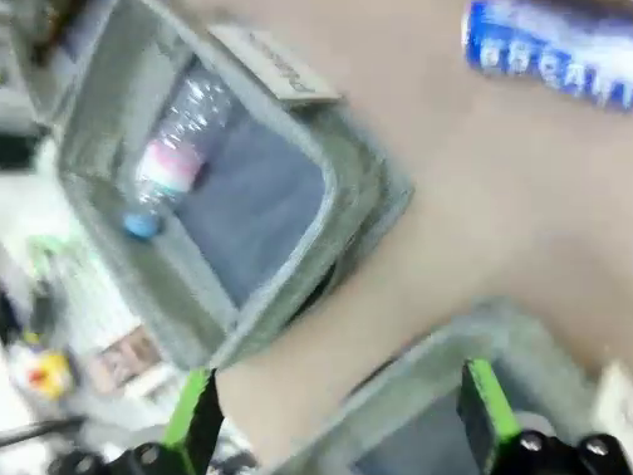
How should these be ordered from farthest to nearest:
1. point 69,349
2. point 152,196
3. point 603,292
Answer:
point 69,349 → point 152,196 → point 603,292

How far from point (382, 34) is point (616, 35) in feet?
0.607

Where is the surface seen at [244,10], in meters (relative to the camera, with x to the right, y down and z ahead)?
(-0.073, -0.225, 0.409)

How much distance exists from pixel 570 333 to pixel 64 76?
68.3 cm

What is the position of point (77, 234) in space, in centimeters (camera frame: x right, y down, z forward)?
(-43.9, -0.7, 75.4)

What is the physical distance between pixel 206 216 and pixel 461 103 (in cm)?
25.2

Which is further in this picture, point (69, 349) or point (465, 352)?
point (69, 349)

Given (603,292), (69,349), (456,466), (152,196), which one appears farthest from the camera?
(69,349)

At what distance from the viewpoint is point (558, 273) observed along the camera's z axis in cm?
28.1

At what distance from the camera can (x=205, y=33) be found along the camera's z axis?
316 millimetres

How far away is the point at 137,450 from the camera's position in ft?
0.313

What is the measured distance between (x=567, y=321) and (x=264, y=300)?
0.207 meters

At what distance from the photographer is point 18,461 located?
0.749 metres

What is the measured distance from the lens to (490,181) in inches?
11.98

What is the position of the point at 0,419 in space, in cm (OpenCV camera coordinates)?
(-69.5, 39.1, 76.4)

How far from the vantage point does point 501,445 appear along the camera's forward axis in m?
0.094

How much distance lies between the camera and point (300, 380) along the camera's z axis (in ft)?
1.256

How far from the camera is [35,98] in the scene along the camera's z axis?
0.493 metres

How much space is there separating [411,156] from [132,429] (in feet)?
2.212

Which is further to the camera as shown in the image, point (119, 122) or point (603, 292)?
point (119, 122)

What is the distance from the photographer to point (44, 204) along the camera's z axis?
715 millimetres

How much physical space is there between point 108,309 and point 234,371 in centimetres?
41.2

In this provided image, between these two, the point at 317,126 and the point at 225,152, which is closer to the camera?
the point at 317,126
